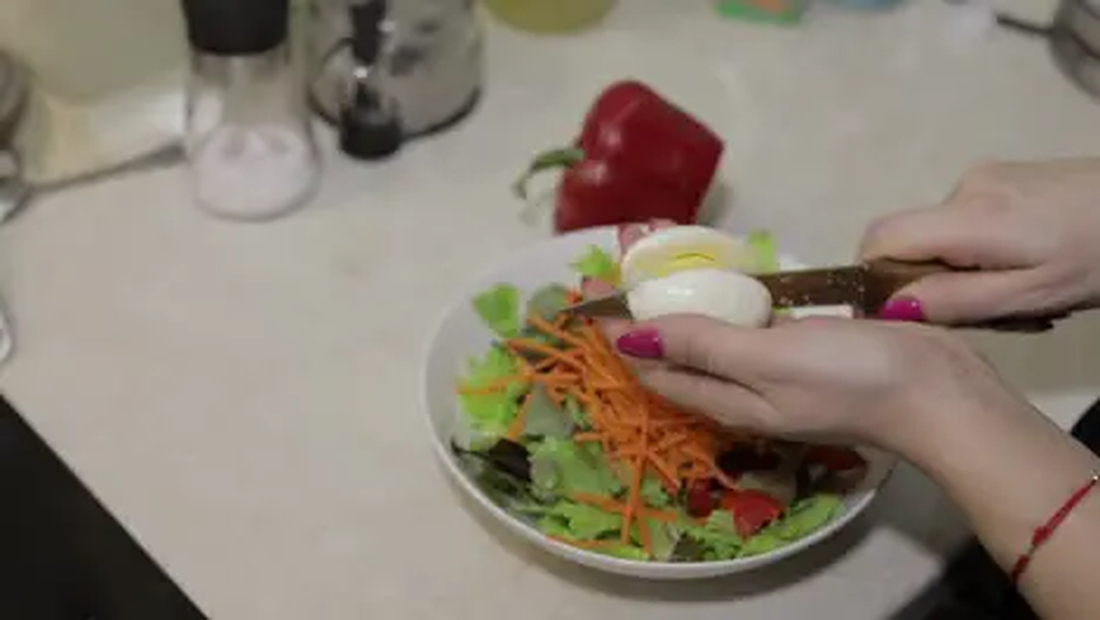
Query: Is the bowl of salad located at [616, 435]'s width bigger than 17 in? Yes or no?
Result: no
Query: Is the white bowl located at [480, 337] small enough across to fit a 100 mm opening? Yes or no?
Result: no
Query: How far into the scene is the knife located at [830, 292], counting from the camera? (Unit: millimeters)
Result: 1034
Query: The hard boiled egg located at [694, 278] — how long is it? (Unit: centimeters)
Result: 6.2
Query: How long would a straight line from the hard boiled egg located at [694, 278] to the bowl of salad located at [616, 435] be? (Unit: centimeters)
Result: 8.1
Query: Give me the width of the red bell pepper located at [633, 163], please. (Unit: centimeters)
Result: 6.5
